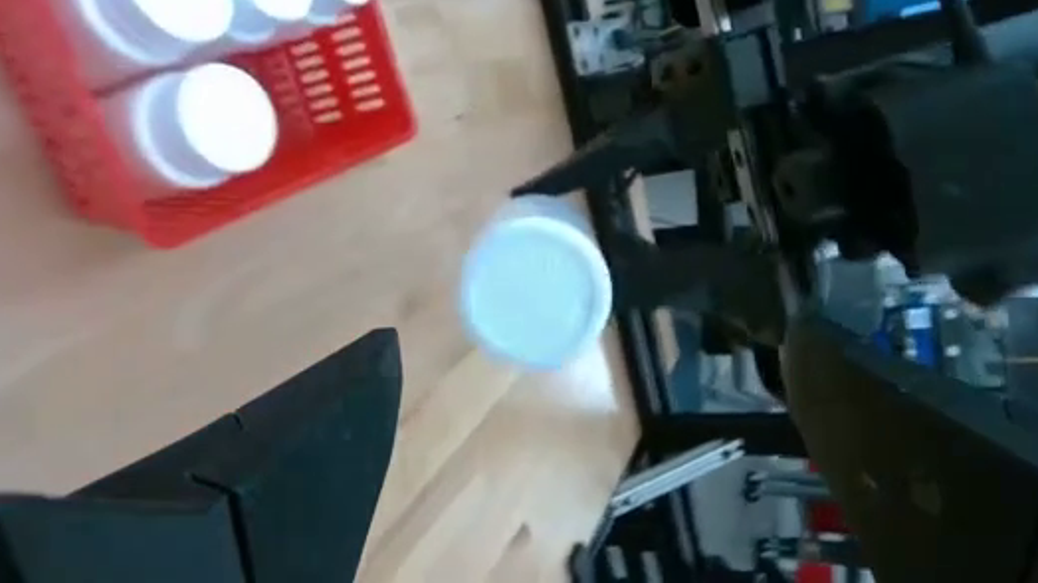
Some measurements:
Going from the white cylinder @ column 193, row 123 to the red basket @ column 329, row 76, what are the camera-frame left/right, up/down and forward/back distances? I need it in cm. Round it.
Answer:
Right: 1 centimetre, up: 4 centimetres, forward: 12 centimetres.
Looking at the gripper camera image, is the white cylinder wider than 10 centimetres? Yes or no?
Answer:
No.
